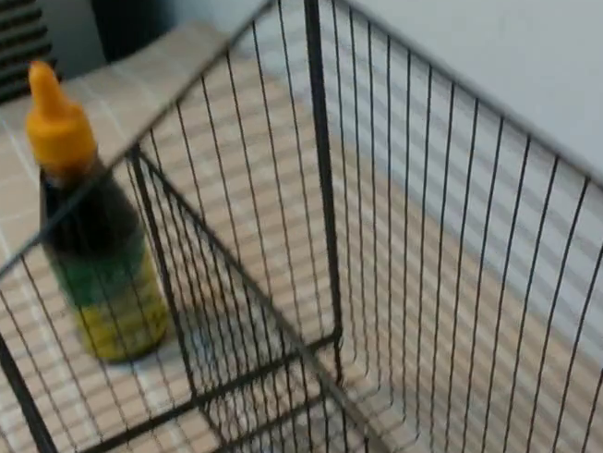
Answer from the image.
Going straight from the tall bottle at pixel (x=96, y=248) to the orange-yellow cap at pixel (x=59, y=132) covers 2.7 inches.
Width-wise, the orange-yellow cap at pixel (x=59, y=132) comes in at 1.2 inches.
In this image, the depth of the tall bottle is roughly 19.0 inches.
